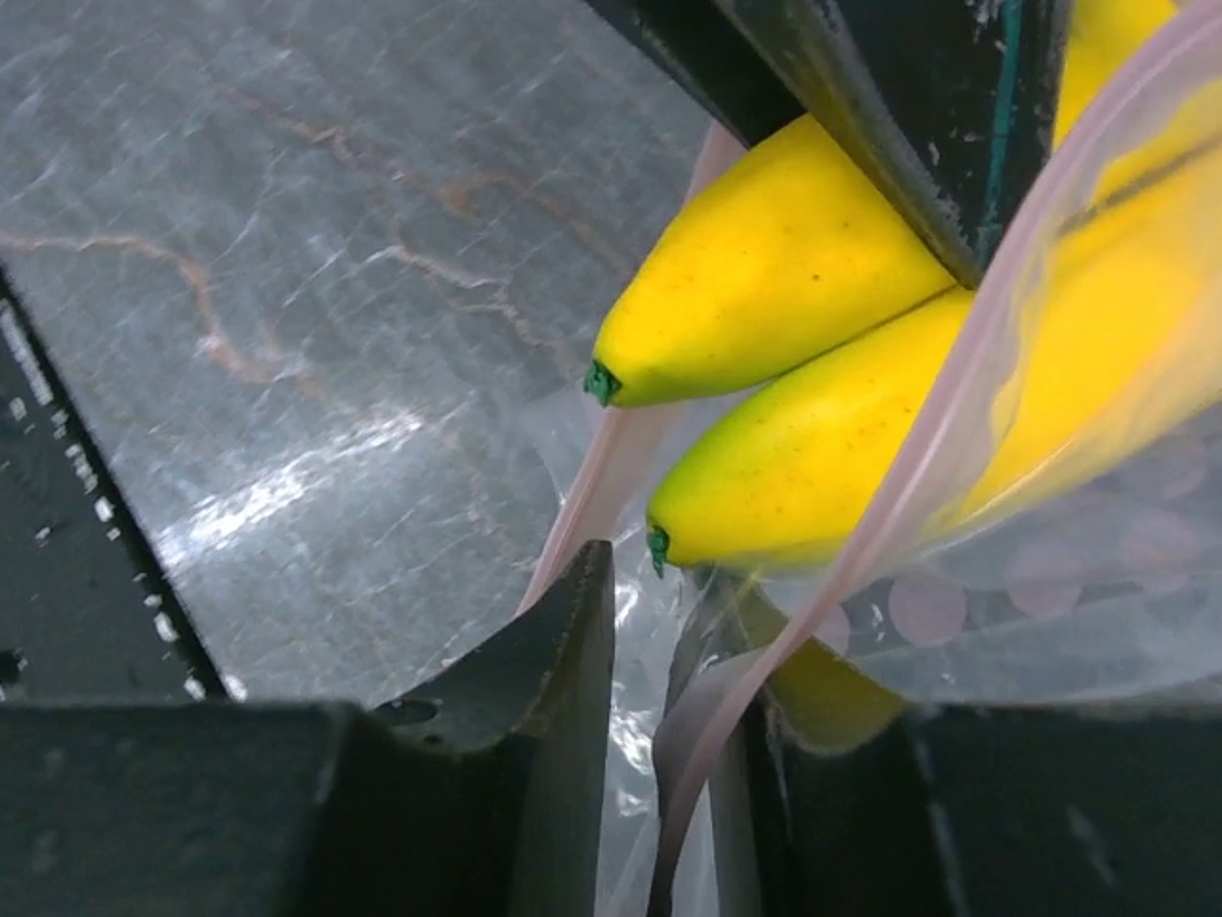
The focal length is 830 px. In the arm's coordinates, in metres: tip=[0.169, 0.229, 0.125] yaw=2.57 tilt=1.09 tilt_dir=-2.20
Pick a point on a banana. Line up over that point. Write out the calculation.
Banana: at (1180, 287)
Where the gripper would land: (653, 554)
Offset right in the picture ≈ 0.068 m
Offset up in the picture ≈ 0.033 m
Picture right, in the arm's axes = (cos(yaw), sin(yaw)) = (cos(2.57), sin(2.57)) = (-0.841, 0.541)
Picture up, in the arm's axes = (-sin(yaw), cos(yaw)) = (-0.541, -0.841)
Move = offset right × picture right + offset up × picture up = 0.068 × (-0.841, 0.541) + 0.033 × (-0.541, -0.841) = (-0.075, 0.009) m
Goal = tip + move = (0.169, 0.229) + (-0.075, 0.009) = (0.094, 0.238) m
Distance to move = √((-0.075)² + 0.009²) = 0.076 m
Lined up to begin with (within 0.02 m)? 0.076 ≥ 0.02, so no
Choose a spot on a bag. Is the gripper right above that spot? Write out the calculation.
Bag: at (1123, 539)
Where the gripper would land: (653, 554)
Offset right in the picture ≈ 0.172 m
Offset up in the picture ≈ 0.018 m
Picture right, in the arm's axes = (cos(yaw), sin(yaw)) = (cos(2.57), sin(2.57)) = (-0.841, 0.541)
Picture up, in the arm's axes = (-sin(yaw), cos(yaw)) = (-0.541, -0.841)
Move = offset right × picture right + offset up × picture up = 0.172 × (-0.841, 0.541) + 0.018 × (-0.541, -0.841) = (-0.154, 0.078) m
Goal = tip + move = (0.169, 0.229) + (-0.154, 0.078) = (0.015, 0.307) m
Distance to move = √((-0.154)² + 0.078²) = 0.173 m
Lined up (within 0.02 m)? 0.173 ≥ 0.02, so no
